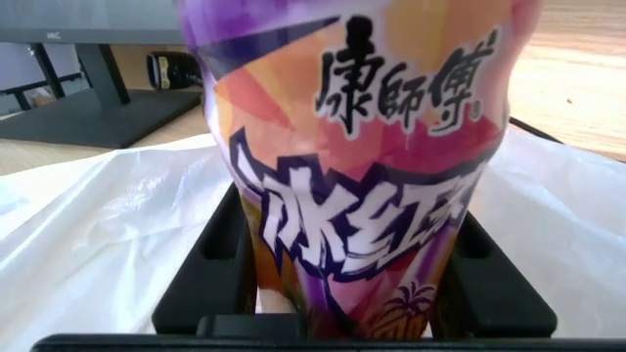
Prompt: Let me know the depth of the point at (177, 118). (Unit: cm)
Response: Around 44.5 centimetres.

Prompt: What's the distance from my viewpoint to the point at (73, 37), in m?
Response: Around 0.378 metres.

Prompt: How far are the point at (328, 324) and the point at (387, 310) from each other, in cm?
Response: Roughly 1.4 centimetres in a straight line.

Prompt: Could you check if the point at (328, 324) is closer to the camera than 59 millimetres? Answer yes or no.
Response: No

